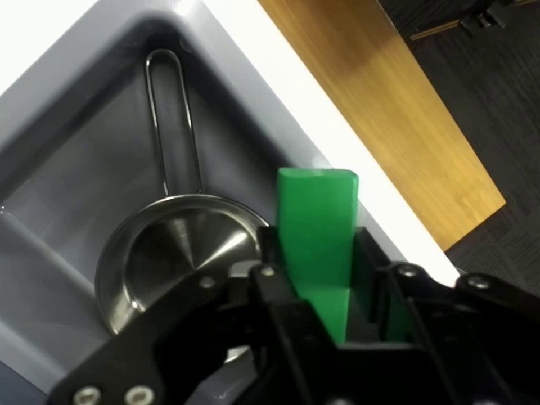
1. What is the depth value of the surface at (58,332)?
That's 22.9 centimeters.
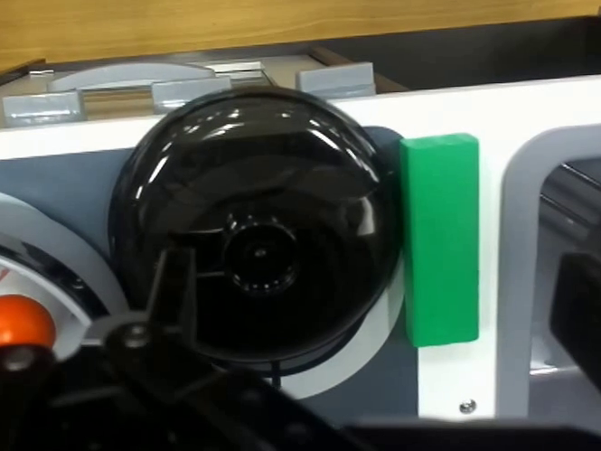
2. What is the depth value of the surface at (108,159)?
That's 26.5 centimeters.
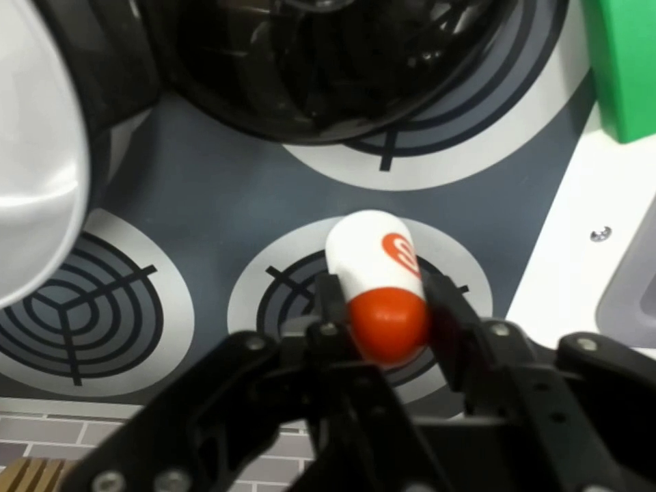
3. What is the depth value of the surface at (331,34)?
That's 15.0 centimeters.
